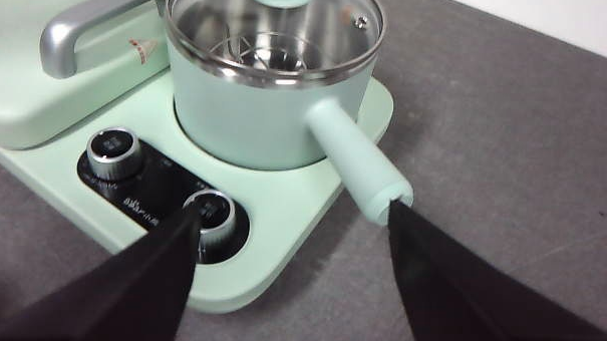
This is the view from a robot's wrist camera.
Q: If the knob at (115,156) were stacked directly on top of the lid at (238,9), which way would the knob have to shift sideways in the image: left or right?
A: right
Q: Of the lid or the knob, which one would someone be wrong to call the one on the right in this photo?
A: the knob
